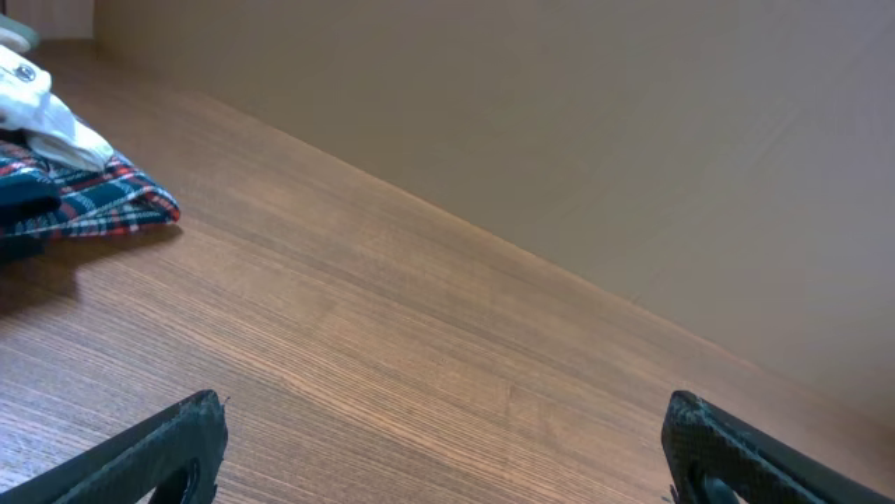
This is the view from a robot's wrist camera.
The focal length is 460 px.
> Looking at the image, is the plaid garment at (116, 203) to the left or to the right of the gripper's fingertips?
left
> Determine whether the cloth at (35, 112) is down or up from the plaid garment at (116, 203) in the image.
up
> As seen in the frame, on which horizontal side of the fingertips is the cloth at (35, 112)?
left
